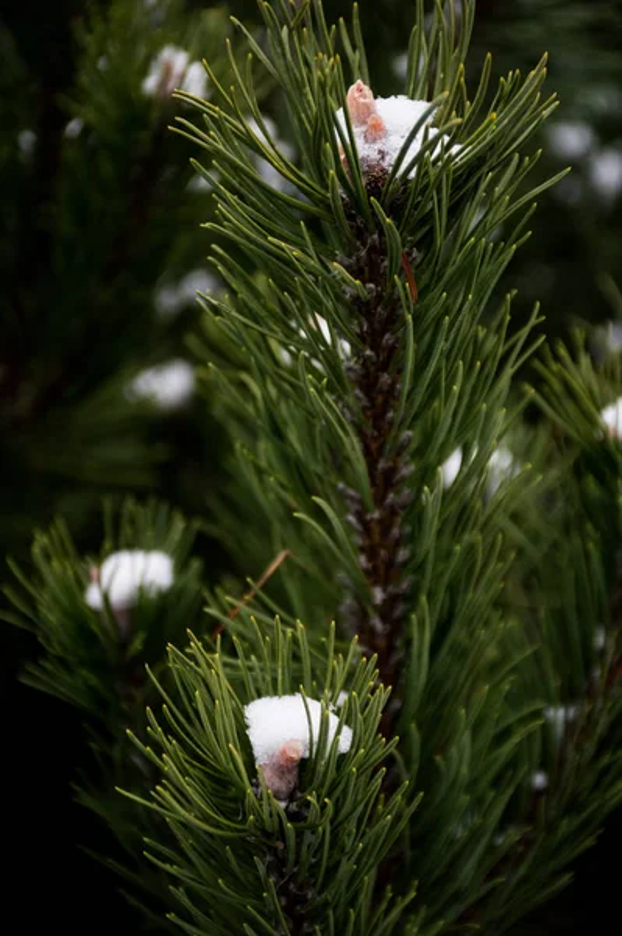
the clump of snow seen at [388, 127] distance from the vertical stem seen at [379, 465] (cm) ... 7.6
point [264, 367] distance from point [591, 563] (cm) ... 10.0
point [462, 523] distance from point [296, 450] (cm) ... 4.3
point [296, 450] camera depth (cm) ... 32.9
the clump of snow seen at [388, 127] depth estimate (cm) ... 28.2
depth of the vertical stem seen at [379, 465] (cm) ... 31.3
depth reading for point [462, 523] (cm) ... 32.1
